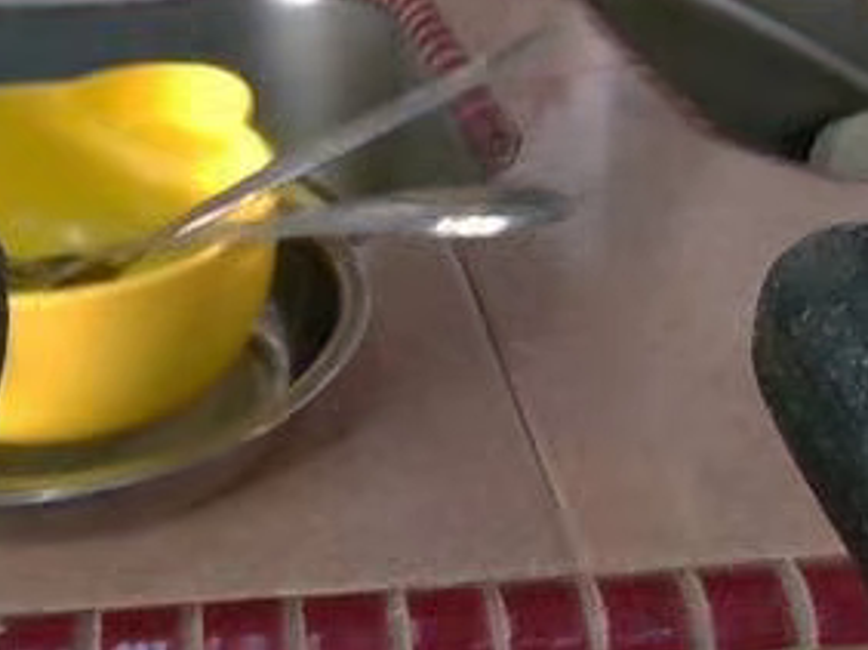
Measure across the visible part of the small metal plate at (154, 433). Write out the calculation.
Real size ≈ 9.4 cm
Edges: (21, 525), (364, 290)
Size in the image = √((364 - 21)² + (525 - 290)²) = 416 px
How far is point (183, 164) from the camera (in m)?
0.336
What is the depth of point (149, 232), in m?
0.318
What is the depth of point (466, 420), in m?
0.298
